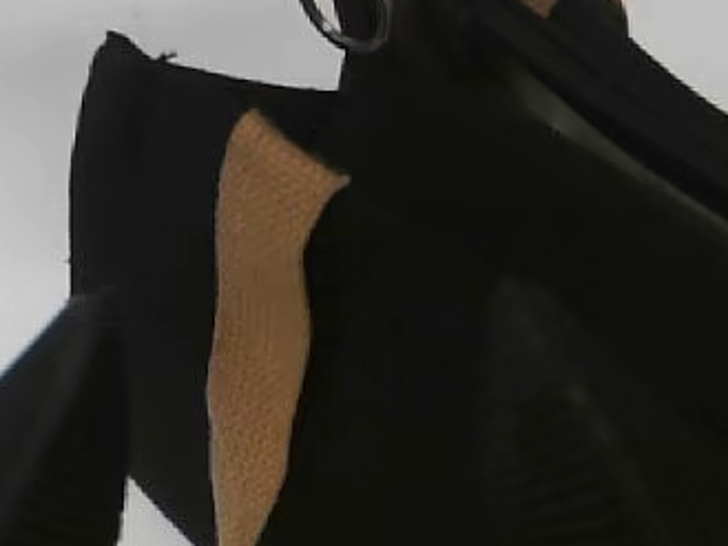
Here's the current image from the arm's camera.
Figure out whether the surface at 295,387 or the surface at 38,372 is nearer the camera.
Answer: Closer: the surface at 38,372
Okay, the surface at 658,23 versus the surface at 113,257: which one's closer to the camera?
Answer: The surface at 113,257, I think.
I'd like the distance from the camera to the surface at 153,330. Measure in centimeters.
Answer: It's about 28.2 centimetres away.
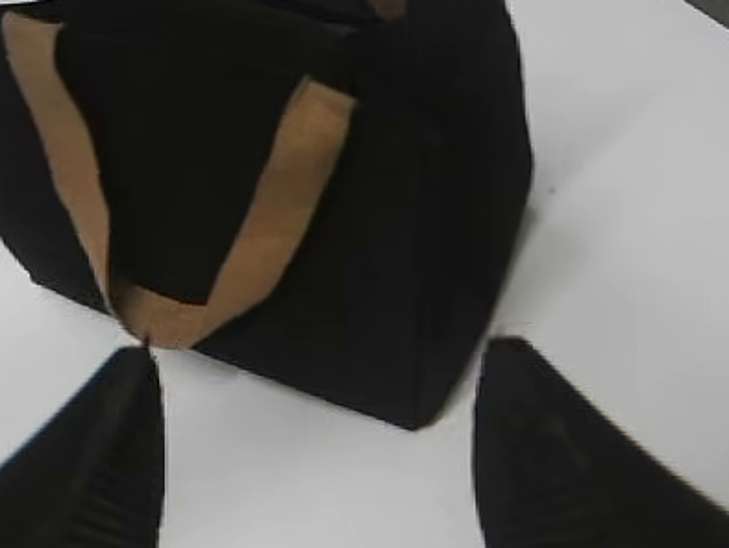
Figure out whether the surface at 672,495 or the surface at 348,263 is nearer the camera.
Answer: Closer: the surface at 672,495
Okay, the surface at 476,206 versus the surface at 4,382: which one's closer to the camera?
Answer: The surface at 476,206, I think.
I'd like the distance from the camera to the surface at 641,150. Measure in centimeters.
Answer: It's about 55.3 centimetres away.
